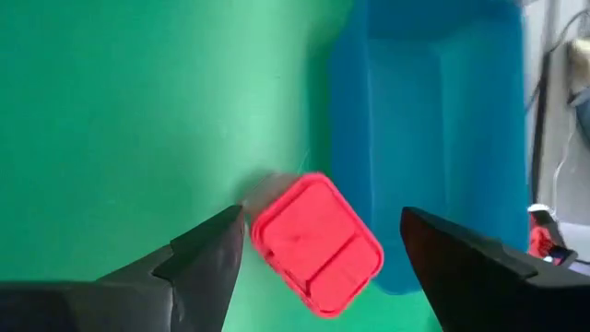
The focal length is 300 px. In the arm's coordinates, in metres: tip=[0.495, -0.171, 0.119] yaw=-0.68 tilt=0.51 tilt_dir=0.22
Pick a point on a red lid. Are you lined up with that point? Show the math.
Red lid: pixel (316, 243)
Spot straight below the gripper: (302, 210)
Offset right in the image ≈ 0.007 m
Offset up in the image ≈ -0.016 m
Image right, in the arm's axes = (cos(yaw), sin(yaw)) = (cos(-0.68), sin(-0.68)) = (0.778, -0.629)
Image up, in the arm's axes = (-sin(yaw), cos(yaw)) = (0.629, 0.778)
Move = offset right × image right + offset up × image up = 0.007 × (0.778, -0.629) + (-0.016) × (0.629, 0.778) = (-0.005, -0.017) m
Target = tip + move = (0.495, -0.171) + (-0.005, -0.017) = (0.490, -0.188) m
Distance to move = √((-0.005)² + (-0.017)²) = 0.018 m
Lined up (within 0.02 m)? 0.018 < 0.02, so yes
